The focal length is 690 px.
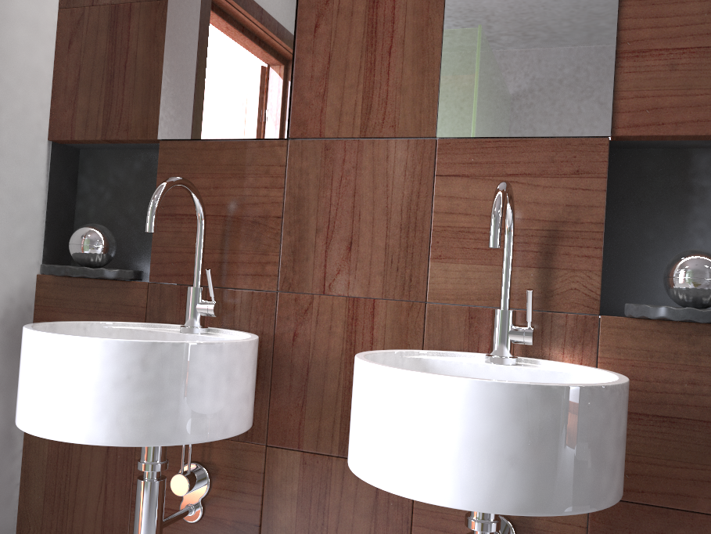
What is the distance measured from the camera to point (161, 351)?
110cm

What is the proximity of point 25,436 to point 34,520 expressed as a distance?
193 mm

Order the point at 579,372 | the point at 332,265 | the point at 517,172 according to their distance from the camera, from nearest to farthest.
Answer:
the point at 579,372
the point at 517,172
the point at 332,265

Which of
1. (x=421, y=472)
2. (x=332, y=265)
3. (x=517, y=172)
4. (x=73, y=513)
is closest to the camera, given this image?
(x=421, y=472)

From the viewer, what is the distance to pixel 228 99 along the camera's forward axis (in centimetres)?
149

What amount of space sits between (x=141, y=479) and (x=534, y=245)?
0.86m

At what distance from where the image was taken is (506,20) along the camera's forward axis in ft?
4.27

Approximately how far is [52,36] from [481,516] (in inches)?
56.2

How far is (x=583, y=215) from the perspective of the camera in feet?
4.08

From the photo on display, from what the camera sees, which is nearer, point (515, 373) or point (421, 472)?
point (421, 472)

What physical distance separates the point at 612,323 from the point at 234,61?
0.93 m

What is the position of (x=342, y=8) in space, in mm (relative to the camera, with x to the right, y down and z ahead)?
(-26, -528, 1418)

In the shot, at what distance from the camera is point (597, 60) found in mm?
1243

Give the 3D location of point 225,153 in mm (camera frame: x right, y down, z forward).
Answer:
(-279, -245, 1493)

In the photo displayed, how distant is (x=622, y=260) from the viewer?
1.33 meters

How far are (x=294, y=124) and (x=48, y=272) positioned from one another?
62cm

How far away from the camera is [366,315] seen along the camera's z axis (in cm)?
137

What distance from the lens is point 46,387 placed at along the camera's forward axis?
3.63ft

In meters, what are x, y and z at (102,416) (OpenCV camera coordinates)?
(-0.39, 0.23, 1.08)

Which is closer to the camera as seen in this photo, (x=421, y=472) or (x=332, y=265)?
(x=421, y=472)

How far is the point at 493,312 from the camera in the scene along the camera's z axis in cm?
123

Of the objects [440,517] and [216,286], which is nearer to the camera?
[440,517]

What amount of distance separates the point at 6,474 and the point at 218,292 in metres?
0.67
